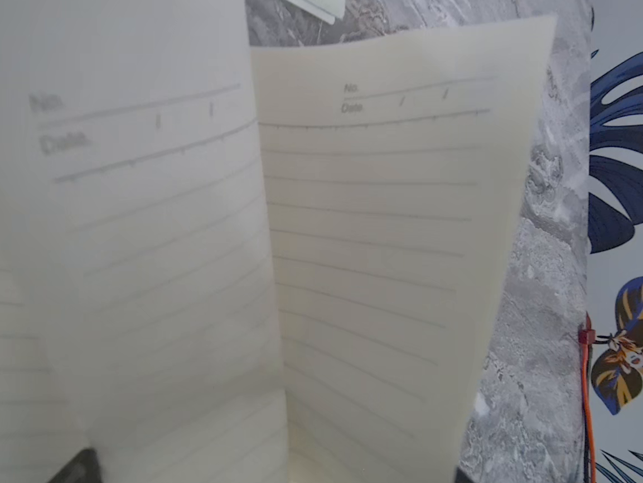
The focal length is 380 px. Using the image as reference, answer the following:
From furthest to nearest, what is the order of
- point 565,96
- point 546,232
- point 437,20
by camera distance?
point 565,96 > point 546,232 > point 437,20

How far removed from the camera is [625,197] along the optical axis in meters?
0.441

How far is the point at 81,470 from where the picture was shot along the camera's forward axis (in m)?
0.075

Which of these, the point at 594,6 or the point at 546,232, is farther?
the point at 594,6

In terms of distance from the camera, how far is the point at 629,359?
0.423 metres

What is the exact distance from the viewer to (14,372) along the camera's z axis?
0.094m

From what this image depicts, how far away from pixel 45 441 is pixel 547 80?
45.5 centimetres

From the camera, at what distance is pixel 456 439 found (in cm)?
14.4

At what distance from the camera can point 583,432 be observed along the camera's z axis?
41.9cm

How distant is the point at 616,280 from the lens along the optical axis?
1.441 feet

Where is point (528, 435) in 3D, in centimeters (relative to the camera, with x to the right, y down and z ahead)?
(16.3, 14.6, 32.6)

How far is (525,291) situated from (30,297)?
13.71 inches

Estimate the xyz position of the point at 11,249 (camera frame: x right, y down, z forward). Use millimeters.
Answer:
(-85, 2, 91)

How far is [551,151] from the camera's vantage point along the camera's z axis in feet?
1.293

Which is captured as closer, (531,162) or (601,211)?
(531,162)

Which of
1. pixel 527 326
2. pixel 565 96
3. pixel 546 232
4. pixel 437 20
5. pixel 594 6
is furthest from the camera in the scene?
pixel 594 6

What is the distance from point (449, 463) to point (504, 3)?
1.141ft

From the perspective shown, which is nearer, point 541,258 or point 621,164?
point 541,258

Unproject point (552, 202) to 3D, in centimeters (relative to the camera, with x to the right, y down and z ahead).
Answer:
(21.2, -3.3, 39.3)

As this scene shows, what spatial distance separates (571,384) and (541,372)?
3.08 inches

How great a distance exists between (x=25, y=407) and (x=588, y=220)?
1.723 feet

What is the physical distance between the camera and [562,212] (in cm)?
41.0

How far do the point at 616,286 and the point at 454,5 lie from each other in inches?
12.91
